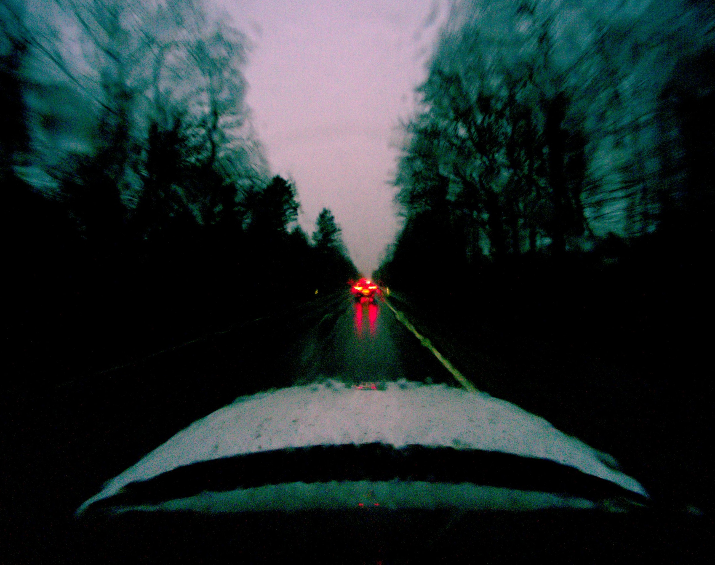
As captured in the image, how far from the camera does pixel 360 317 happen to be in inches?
854

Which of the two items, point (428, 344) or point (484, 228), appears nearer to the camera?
point (428, 344)

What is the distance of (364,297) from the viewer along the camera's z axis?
21.8m

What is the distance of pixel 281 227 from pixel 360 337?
20.3 meters

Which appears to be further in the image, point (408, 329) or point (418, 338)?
point (408, 329)

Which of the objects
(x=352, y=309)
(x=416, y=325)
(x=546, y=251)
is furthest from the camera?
(x=352, y=309)

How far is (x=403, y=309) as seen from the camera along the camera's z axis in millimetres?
14899

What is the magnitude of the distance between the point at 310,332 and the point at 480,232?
1916cm

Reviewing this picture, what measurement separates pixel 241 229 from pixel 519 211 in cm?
2236

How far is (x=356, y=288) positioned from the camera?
71.4 ft

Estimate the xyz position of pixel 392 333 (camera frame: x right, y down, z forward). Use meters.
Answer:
(0.87, 1.53, 7.85)

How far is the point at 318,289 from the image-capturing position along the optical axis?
107 ft

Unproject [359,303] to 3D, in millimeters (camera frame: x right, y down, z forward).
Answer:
(-271, 1837, 21710)

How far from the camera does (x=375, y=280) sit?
2164 cm

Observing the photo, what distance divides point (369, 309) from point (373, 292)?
1436 mm

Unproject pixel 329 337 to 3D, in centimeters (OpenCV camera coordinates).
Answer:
(-91, 155, 738)

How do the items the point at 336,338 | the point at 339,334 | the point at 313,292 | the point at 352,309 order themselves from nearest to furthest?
the point at 336,338, the point at 339,334, the point at 352,309, the point at 313,292

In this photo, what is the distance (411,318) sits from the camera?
37.9ft

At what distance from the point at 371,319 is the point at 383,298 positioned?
6.11ft

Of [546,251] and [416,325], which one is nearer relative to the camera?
[416,325]

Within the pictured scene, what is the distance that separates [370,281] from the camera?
21.7 metres

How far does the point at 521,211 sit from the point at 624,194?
6519 mm

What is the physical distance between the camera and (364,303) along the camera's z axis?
21.8 m
